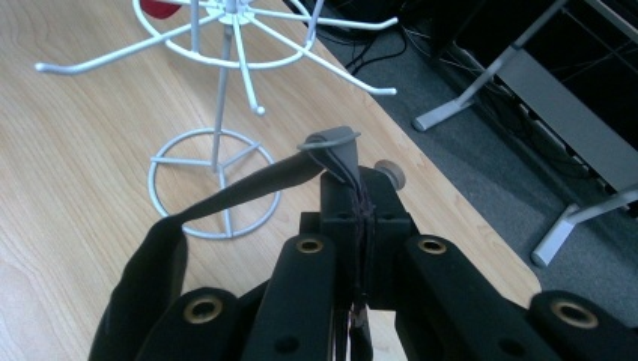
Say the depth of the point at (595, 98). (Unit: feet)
4.4
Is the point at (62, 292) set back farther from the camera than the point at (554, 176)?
no
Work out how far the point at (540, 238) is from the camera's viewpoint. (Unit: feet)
4.5
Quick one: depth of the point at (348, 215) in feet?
0.3
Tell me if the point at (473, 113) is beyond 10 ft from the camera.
no
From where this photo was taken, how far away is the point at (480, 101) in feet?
5.8
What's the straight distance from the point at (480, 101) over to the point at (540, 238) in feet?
2.5
